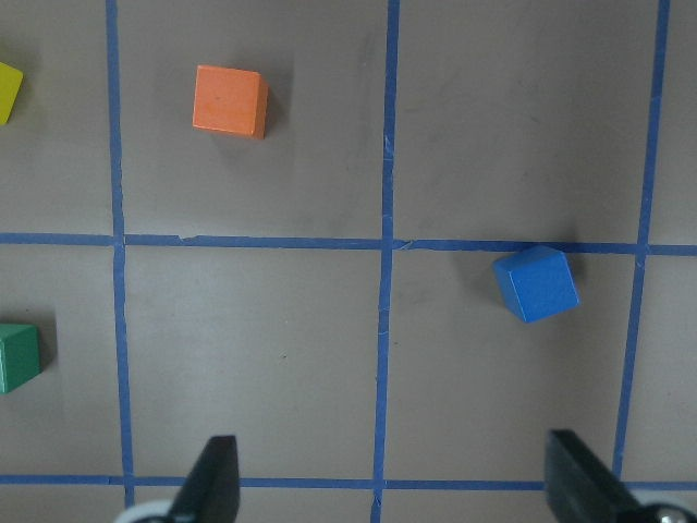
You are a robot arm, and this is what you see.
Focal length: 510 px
Where along the depth axis is pixel (359, 323), counting from the camera, in inches? Answer: 18.6in.
From where the camera is, is pixel (551, 354) the more distant one compared to pixel (536, 265)? Answer: Yes.
Need depth of pixel (49, 380) from the camera. In inches, please. Answer: 18.8in.
